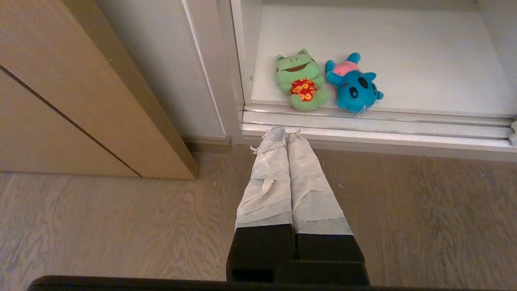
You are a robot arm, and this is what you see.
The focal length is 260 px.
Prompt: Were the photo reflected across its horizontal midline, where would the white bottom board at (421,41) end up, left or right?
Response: Right

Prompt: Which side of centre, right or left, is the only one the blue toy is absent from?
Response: Left

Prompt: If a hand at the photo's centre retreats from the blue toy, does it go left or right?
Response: Left

